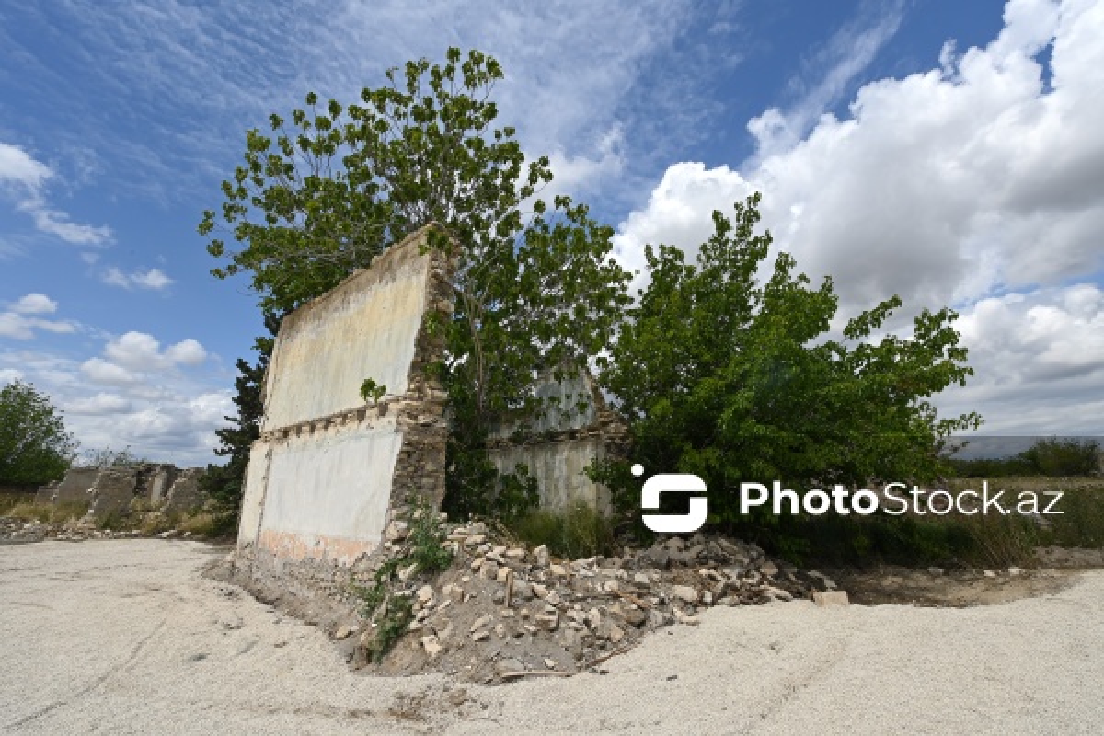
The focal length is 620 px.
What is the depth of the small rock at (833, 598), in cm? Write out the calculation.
Edges: (812, 599), (848, 597)
True span ~ 40.7 cm
Apparent span = sqrt((848 - 812)**2 + (599 - 597)**2) = 36 px
Distance from the camera = focal length * true span / apparent span = 620 * 40.7 / 36 = 700.9 cm
